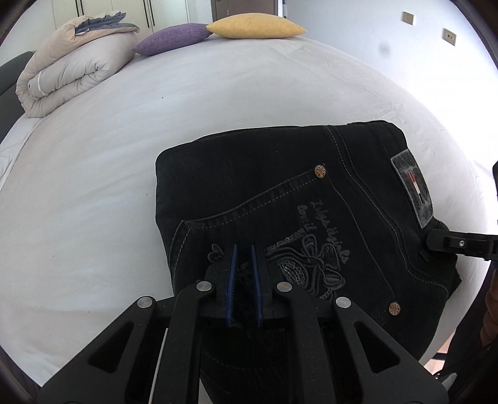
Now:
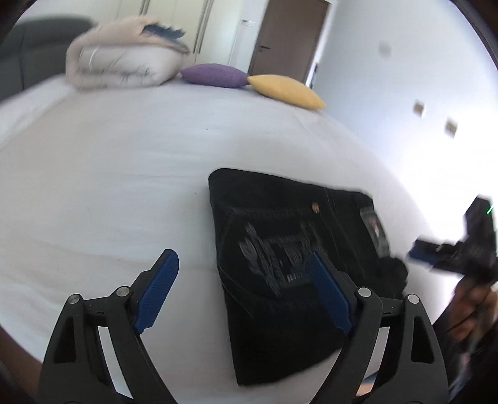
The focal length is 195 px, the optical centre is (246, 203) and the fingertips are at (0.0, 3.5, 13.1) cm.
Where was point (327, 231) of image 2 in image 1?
[344, 208]
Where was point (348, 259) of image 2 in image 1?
[383, 248]
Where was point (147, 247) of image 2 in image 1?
[108, 292]
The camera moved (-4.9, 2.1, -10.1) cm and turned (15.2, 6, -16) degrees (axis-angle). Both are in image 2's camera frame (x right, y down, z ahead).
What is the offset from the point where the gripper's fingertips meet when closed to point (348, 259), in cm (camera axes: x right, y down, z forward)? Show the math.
In image 1: (383, 248)
Lens distortion: noticeable, but triangulation still works here
Corrected for the turn = (383, 248) rotated by (-15.2, -6, 16) degrees = (344, 339)
Parallax in y = 339 - 259 = 80 px
Pixels from centre = 339 - 203 = 136 px
Depth = (focal length · move down - pixels from centre · move ahead) / parallax = (195 · 2.1 - 136 · (-10.1)) / 80 = (409.5 - (-1373.6)) / 80 = 1783.1 / 80 = 22.3 cm
Right of the camera ≈ 13.4 cm
Down from the camera ≈ 7.3 cm
Offset = (right, down, depth) - fingertips = (13.4, 7.3, 22.3) - (0.0, 3.5, 13.1) = (13.4, 3.8, 9.2) cm
Is that point where the fingertips would close? no
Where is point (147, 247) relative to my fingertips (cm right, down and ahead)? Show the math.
In image 1: (108, 292)
Lens distortion: too large to triangulate
Depth ≈ 20.0 cm
Right of the camera ≈ -11.4 cm
Down from the camera ≈ 5.1 cm
Offset = (right, down, depth) - fingertips = (-11.4, 5.1, 20.0) - (0.0, 3.5, 13.1) = (-11.4, 1.6, 6.9) cm
Is that point where the fingertips would close? no
